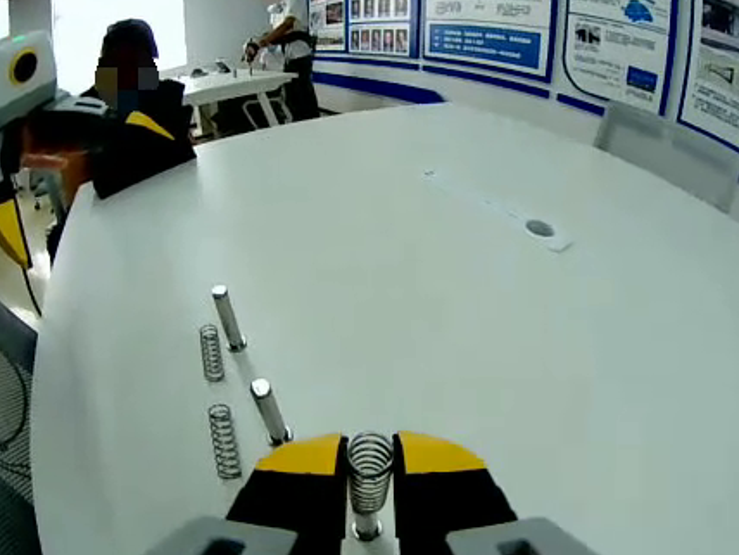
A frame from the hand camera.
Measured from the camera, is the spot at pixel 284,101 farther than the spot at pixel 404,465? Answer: Yes.
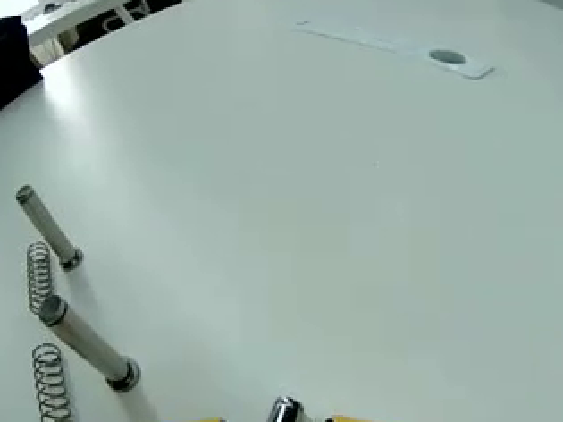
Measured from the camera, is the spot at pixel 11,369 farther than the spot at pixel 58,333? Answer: Yes.
